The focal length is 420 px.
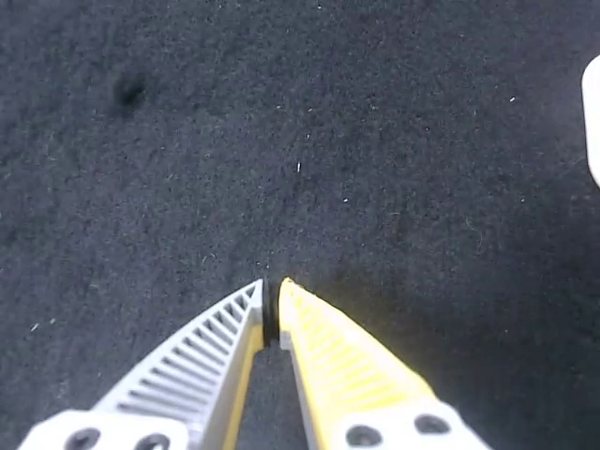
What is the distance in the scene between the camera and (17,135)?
0.194m

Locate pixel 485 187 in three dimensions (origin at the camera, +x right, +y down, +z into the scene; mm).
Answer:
(80, -17, 184)

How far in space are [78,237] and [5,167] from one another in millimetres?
50

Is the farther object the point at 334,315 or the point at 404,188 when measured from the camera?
the point at 404,188

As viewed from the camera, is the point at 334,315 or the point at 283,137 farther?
the point at 283,137

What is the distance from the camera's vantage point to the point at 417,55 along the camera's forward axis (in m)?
0.199

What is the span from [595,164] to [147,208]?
0.194m

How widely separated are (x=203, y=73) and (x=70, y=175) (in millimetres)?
76

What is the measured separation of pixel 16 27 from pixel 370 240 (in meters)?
0.202

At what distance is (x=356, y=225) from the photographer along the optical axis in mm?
182

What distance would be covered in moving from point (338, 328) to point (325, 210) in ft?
0.262

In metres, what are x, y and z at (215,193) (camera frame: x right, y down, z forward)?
(-0.037, -0.015, 0.186)

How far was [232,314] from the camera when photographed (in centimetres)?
12.3

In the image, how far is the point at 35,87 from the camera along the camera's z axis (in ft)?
0.657

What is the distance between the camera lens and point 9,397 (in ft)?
0.553

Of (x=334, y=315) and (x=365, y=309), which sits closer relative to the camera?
(x=334, y=315)

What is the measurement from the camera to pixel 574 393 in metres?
0.166

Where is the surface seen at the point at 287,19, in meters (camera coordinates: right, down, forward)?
(-0.006, -0.101, 0.206)

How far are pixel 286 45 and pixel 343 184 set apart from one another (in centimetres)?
7.4

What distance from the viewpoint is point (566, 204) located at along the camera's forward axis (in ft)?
0.595

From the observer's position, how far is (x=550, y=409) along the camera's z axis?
0.164 metres
